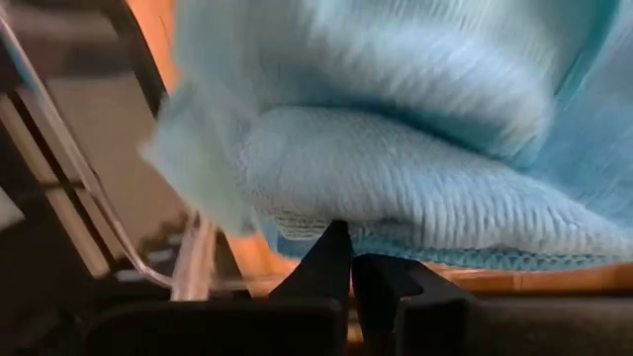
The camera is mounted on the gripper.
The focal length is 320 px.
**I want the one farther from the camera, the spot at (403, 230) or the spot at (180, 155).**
The spot at (180, 155)

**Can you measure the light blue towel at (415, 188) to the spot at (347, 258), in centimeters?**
2.8 cm

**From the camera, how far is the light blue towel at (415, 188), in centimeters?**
8.9 cm

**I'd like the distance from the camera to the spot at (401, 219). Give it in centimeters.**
8.8 cm

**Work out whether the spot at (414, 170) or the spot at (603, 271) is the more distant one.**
The spot at (603, 271)

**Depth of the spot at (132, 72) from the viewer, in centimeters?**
24.6 cm

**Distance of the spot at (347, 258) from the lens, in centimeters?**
7.7 cm

